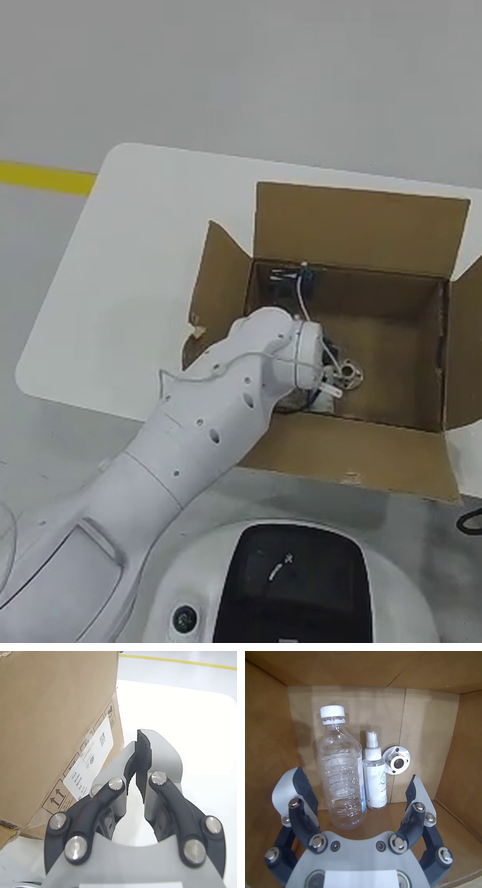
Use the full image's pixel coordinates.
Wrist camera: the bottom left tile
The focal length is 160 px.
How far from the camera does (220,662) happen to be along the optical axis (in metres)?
1.83

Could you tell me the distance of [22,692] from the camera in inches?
3.75

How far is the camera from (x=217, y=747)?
13.98 inches

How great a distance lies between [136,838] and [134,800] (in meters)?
0.07

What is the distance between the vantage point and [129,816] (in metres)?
0.31

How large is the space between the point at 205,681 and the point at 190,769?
1877mm

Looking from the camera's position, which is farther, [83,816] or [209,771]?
[209,771]

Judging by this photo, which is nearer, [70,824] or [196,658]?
[70,824]

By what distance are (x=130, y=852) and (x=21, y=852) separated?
322mm

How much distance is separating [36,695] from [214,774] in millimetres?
346

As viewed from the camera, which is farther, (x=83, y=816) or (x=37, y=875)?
(x=37, y=875)

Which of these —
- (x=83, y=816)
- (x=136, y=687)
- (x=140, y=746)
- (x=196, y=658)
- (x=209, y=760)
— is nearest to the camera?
(x=83, y=816)

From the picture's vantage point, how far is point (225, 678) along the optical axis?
1619 mm

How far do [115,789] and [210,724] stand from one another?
1.378 feet

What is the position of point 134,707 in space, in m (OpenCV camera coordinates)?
(0.044, -0.192, 0.474)

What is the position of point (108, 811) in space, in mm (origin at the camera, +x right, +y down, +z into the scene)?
(-5, 21, 82)

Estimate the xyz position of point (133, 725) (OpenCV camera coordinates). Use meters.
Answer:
(0.037, -0.120, 0.432)

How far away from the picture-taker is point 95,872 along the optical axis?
5.8cm

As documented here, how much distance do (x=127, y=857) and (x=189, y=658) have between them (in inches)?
106.14

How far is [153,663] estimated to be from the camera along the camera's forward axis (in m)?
1.98

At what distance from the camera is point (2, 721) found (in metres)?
0.09

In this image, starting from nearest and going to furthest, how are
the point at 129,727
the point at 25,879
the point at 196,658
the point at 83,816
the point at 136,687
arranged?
the point at 83,816, the point at 25,879, the point at 129,727, the point at 136,687, the point at 196,658

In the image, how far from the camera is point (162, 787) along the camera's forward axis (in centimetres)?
7.9
